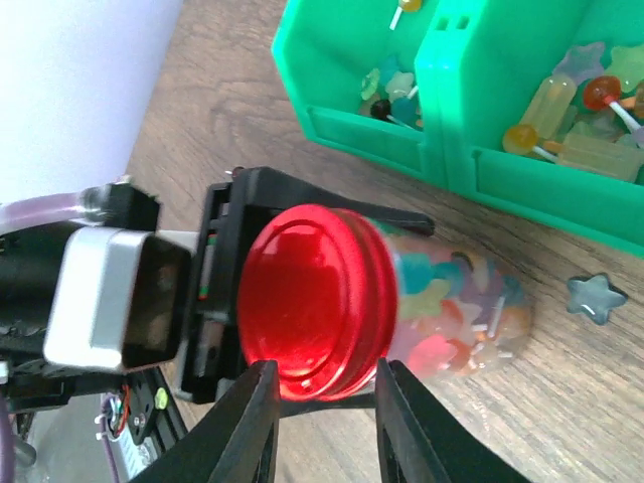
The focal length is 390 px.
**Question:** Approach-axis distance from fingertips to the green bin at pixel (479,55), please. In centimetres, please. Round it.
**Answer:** 9 cm in the pointing direction.

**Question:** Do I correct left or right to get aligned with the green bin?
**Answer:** The green bin? right.

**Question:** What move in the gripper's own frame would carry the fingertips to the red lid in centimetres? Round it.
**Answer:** Move 0 cm to the left, 1 cm up and 3 cm forward.

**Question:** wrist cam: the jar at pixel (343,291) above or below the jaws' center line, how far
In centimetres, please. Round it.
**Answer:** You need 1 cm up.

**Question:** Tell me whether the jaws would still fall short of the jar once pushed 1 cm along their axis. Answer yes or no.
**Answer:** Yes.

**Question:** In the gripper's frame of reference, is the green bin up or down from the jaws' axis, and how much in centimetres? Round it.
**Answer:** Roughly 7 cm up.

